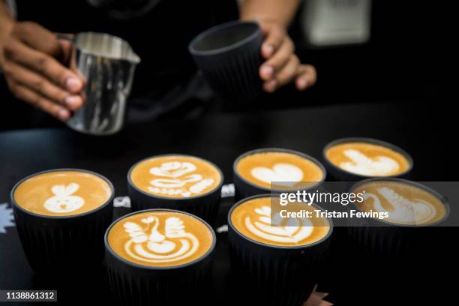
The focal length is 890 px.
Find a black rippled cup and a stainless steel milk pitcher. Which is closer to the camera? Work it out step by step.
Black rippled cup: pixel (63, 235), depth ≈ 75.6 cm
Stainless steel milk pitcher: pixel (103, 82), depth ≈ 94.7 cm
Compare the depths: 75.6 < 94.7
Answer: black rippled cup
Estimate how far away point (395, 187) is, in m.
0.880
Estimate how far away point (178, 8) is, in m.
1.246
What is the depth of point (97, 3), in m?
1.168
